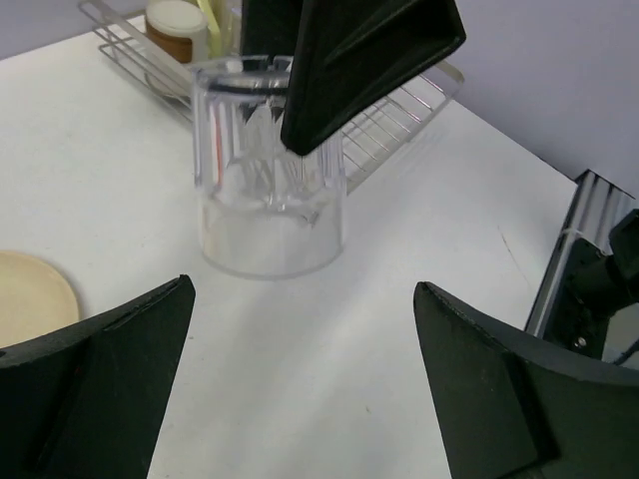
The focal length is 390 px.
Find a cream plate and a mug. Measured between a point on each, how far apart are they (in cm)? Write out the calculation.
Cream plate: pixel (38, 303), depth ≈ 34.0 cm
Mug: pixel (176, 24), depth ≈ 42.1 cm
Gap across the image ≈ 30.6 cm
Depth gap = 42.1 - 34.0 = 8.1 cm
Straight-line distance = √(gap across the image² + depth gap²) = √(30.6² + 8.1²) = 31.7 cm
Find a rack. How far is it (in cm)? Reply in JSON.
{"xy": [391, 122], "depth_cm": 60.6}
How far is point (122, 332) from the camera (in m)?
0.097
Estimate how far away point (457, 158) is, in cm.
61.0
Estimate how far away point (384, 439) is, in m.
0.360
